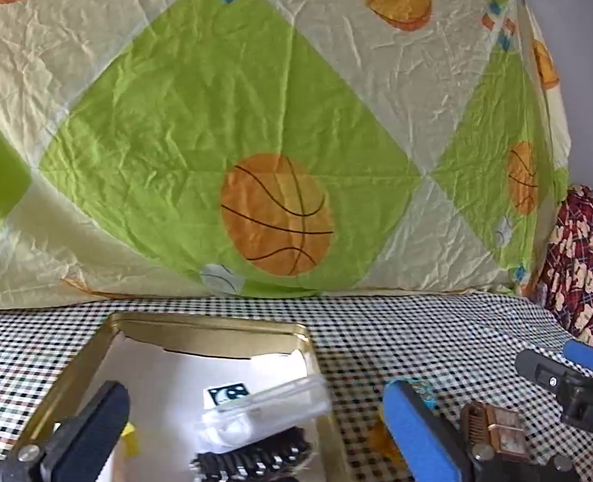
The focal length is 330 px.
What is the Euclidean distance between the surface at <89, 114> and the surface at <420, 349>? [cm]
~49.1 cm.
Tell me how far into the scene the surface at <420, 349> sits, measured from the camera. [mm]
~377 mm.
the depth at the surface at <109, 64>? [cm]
~29.1 cm.
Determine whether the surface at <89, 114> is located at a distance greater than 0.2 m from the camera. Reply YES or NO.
YES.
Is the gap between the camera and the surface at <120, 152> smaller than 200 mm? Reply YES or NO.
NO.
